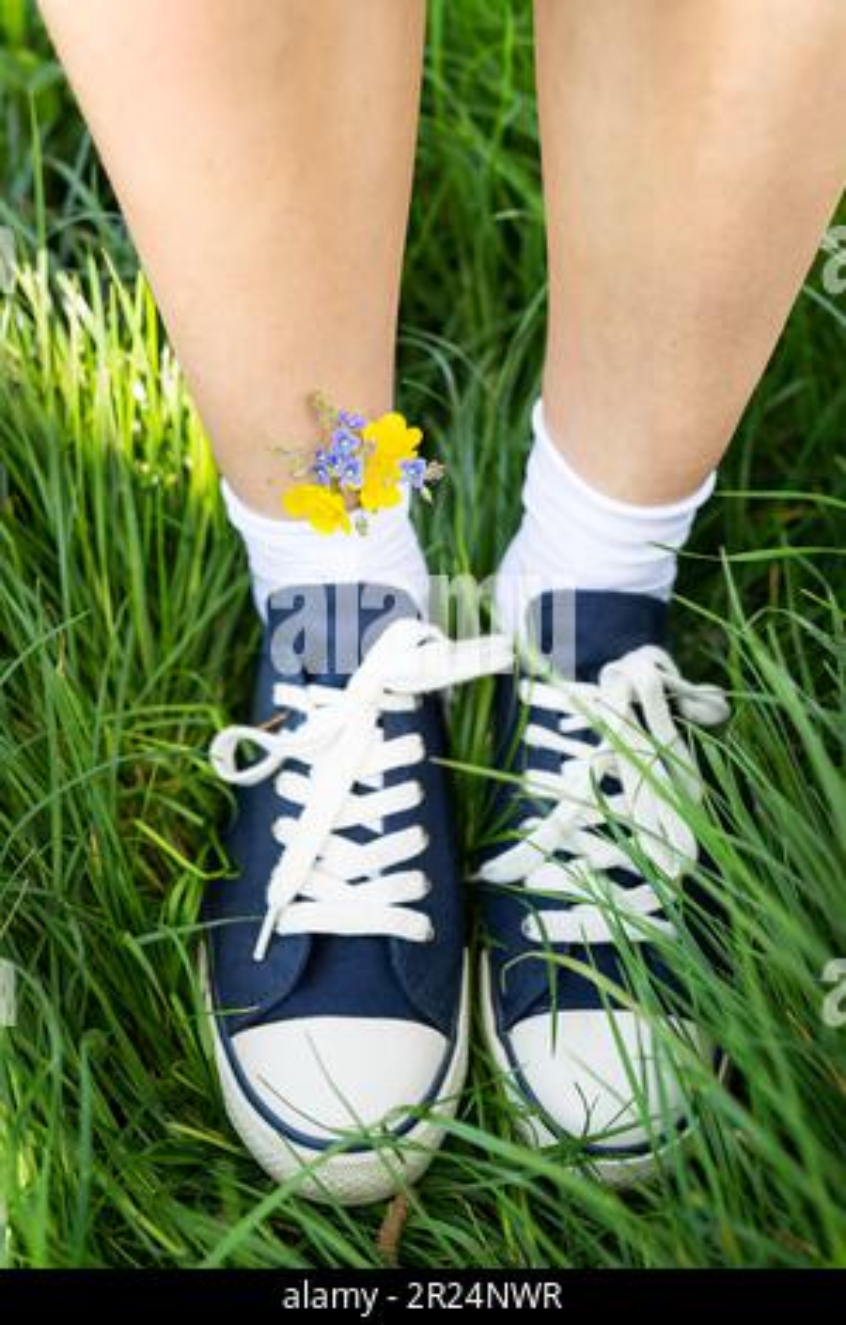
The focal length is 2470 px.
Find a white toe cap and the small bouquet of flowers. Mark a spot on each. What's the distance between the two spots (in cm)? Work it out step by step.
White toe cap: pixel (339, 1069), depth ≈ 89.2 cm
Small bouquet of flowers: pixel (359, 469), depth ≈ 87.9 cm
Difference in the image plane ≈ 21.6 cm
Depth difference = 89.2 - 87.9 = 1.3 cm
Straight-line distance = √(difference in the image plane² + depth difference²) = √(21.6² + 1.3²) = 21.6 cm
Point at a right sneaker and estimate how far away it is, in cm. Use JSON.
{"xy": [345, 895], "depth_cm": 92.1}
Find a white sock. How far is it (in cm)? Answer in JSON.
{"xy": [587, 537], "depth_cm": 93.4}
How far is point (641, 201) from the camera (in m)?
0.83
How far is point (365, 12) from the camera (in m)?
0.81
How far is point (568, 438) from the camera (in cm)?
92.2
